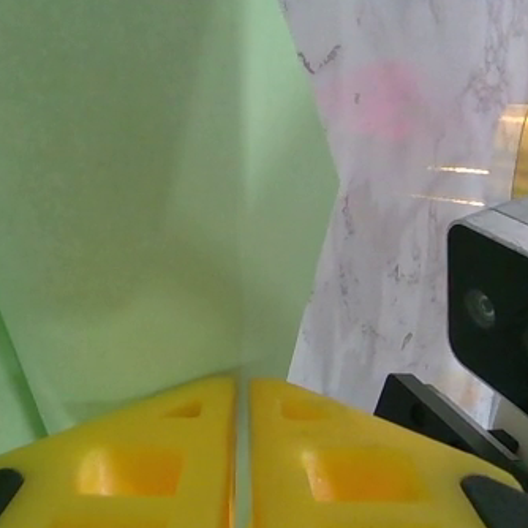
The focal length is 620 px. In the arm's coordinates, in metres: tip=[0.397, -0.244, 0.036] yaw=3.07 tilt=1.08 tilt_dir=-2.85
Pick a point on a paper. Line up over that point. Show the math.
Paper: at (51, 125)
Where the gripper would land: (117, 372)
Error right in the picture: about -0.019 m
Error up in the picture: about 0.044 m
Picture right, in the arm's axes = (cos(yaw), sin(yaw)) = (cos(3.07), sin(3.07)) = (-0.997, 0.072)
Picture up, in the arm's axes = (-sin(yaw), cos(yaw)) = (-0.072, -0.997)
Move = error right * picture right + error up * picture up = -0.019 * (-0.997, 0.072) + 0.044 * (-0.072, -0.997) = (0.016, -0.045) m
New position = tip + move = (0.397, -0.244) + (0.016, -0.045) = (0.413, -0.289) m
Length of the move = sqrt(0.016^2 + (-0.045)^2) = 0.048 m
Lined up already (within 0.02 m)? 0.048 >= 0.02, so no
